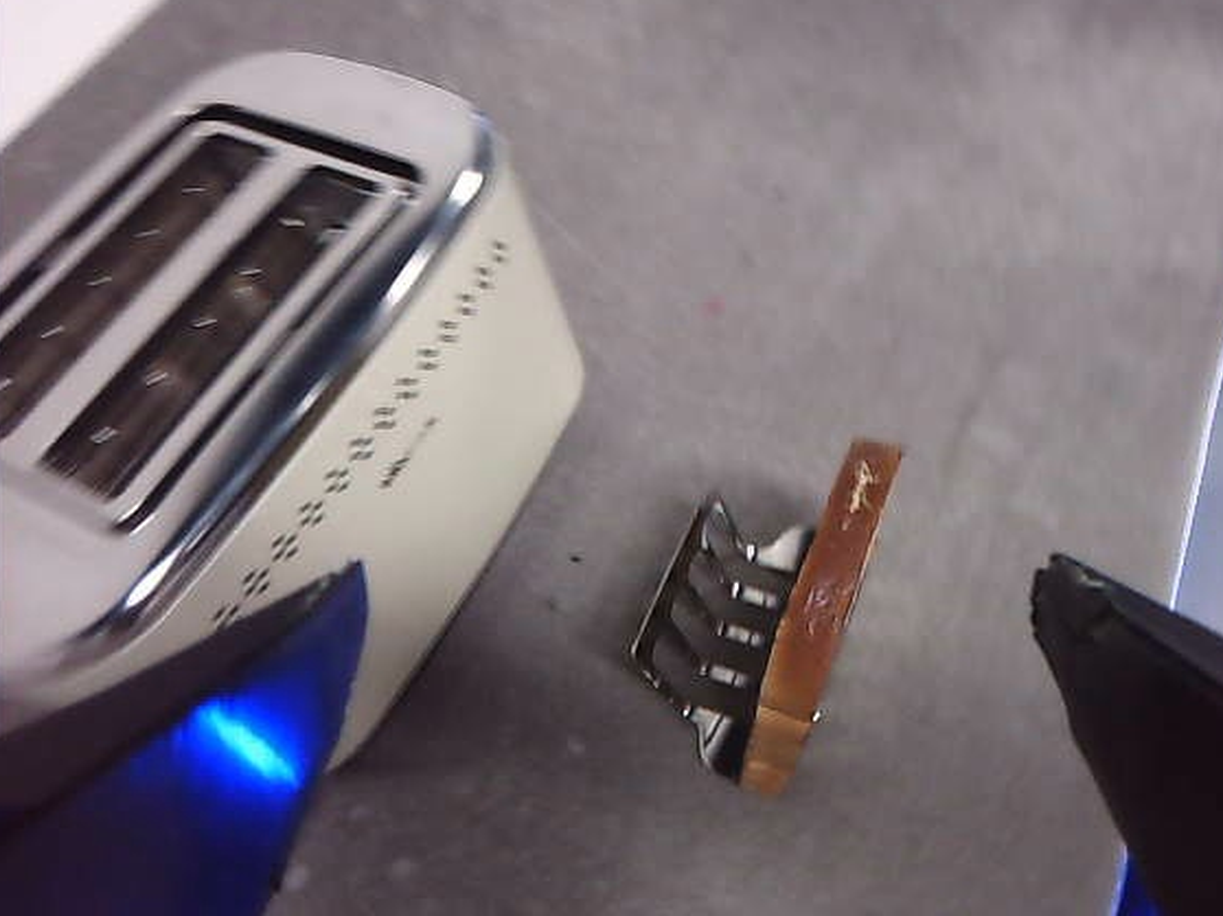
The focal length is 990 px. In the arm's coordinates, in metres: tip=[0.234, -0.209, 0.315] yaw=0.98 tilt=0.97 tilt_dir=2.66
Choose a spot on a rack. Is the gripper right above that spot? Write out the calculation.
Rack: pixel (711, 621)
Going straight down, the gripper lands at: (845, 912)
Error right in the picture ≈ -0.046 m
Error up in the picture ≈ 0.109 m
Picture right, in the arm's axes = (cos(yaw), sin(yaw)) = (cos(0.98), sin(0.98)) = (0.557, 0.830)
Picture up, in the arm's axes = (-sin(yaw), cos(yaw)) = (-0.830, 0.557)
Move = error right * picture right + error up * picture up = -0.046 * (0.557, 0.830) + 0.109 * (-0.830, 0.557) = (-0.116, 0.023) m
New position = tip + move = (0.234, -0.209) + (-0.116, 0.023) = (0.118, -0.186) m
Length of the move = sqrt((-0.116)^2 + 0.023^2) = 0.118 m
Lined up (within 0.02 m)? 0.118 >= 0.02, so no
